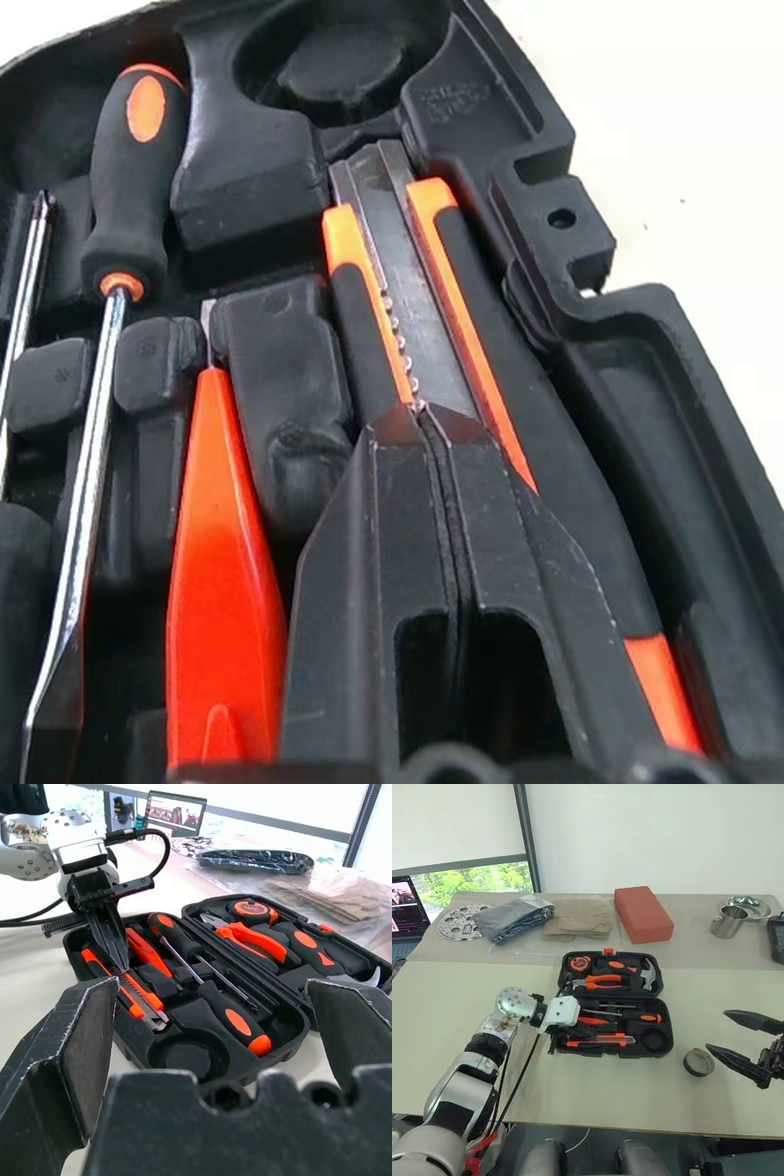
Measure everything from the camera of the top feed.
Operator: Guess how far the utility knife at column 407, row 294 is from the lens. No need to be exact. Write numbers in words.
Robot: Twelve centimetres
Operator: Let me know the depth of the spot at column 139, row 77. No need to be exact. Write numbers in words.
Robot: Eighteen centimetres
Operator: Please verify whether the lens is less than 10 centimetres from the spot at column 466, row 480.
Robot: Yes
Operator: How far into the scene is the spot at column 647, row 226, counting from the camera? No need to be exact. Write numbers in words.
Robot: Fifteen centimetres
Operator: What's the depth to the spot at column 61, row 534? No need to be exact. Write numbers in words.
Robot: Eleven centimetres
